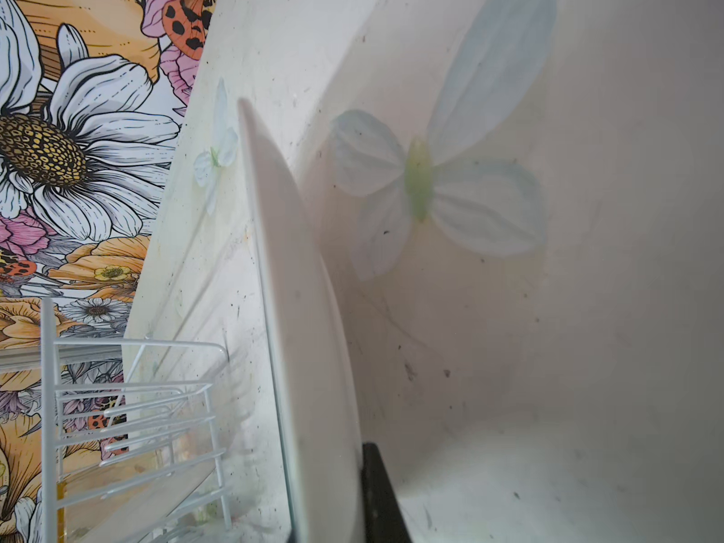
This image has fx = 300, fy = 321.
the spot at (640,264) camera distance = 79 mm.
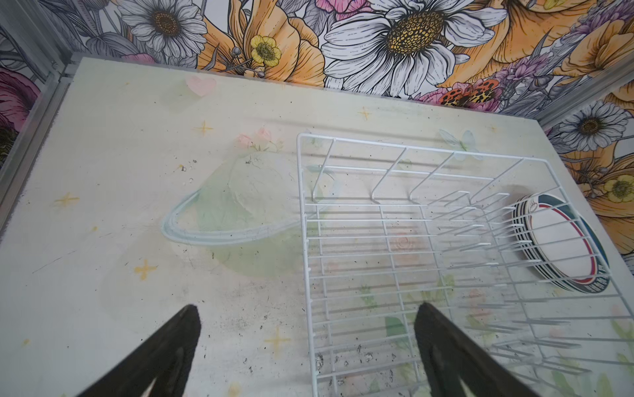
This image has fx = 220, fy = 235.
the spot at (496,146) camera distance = 559 mm.
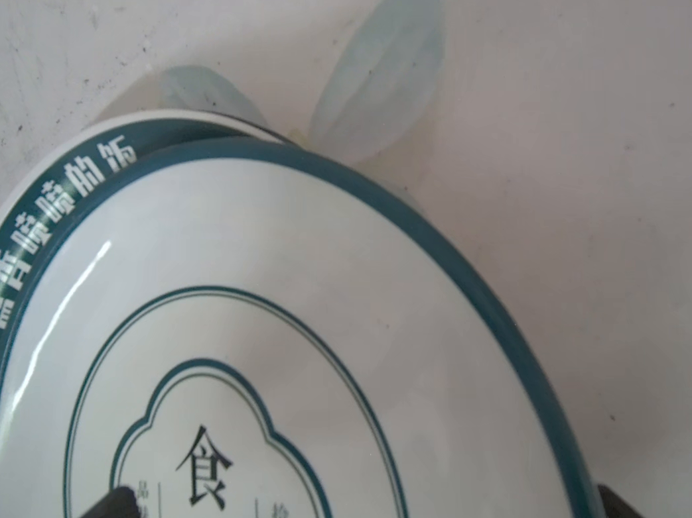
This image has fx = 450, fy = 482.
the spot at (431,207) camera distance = 128 mm.
